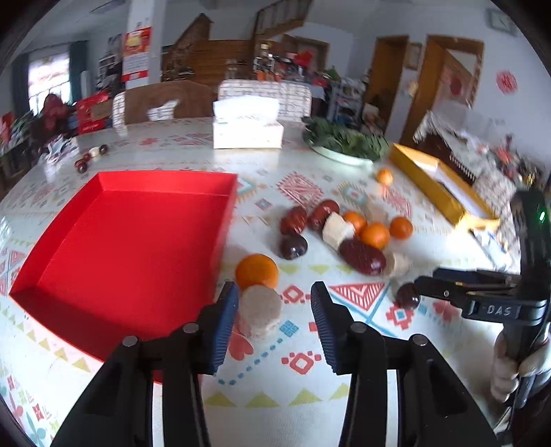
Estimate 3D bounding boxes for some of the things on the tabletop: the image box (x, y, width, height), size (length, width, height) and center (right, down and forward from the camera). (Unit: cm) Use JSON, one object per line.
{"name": "dark round fruit", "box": [280, 235, 28, 25], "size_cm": [2.6, 1.8, 2.2], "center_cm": [1.7, 2.7, 20.6]}

